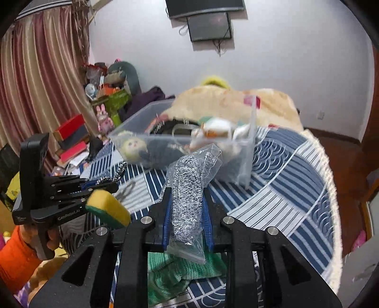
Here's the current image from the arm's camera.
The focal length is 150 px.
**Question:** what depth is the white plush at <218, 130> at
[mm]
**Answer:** ~176 millimeters

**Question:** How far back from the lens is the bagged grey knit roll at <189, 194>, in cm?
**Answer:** ~11.2 centimeters

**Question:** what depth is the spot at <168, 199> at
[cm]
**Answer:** ~10.1 centimeters

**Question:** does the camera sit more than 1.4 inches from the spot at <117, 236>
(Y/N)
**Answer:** Y

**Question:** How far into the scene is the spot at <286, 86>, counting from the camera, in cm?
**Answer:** ~107.8 centimeters

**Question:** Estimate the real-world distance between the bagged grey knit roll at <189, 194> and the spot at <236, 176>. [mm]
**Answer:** ~90 millimeters

